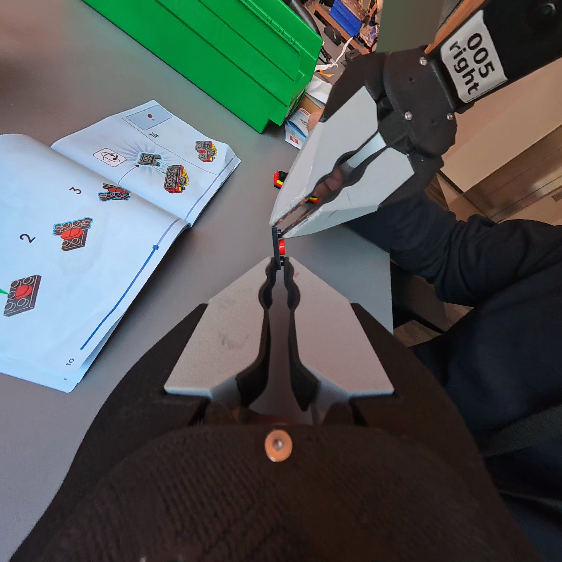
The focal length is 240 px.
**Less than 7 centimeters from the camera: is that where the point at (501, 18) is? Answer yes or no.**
no

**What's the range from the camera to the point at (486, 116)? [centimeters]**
I'd estimate 372.6 centimeters.

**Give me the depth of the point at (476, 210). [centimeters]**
Approximately 413.8 centimeters.

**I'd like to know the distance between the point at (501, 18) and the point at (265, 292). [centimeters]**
Somewhere around 18.7 centimeters.

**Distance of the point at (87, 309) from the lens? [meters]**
Close to 0.121 meters.

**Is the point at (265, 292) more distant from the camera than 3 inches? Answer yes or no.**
yes

